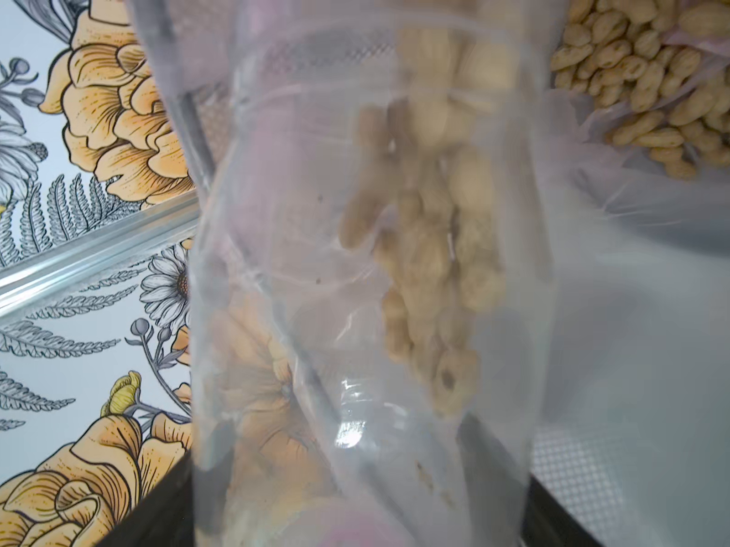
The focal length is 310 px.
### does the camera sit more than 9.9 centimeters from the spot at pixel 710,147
yes

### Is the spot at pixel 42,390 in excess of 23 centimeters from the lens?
yes

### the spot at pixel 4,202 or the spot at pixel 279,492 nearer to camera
the spot at pixel 279,492

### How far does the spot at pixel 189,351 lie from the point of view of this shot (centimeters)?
about 36.3 centimeters

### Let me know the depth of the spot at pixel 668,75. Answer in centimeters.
about 19.4 centimeters

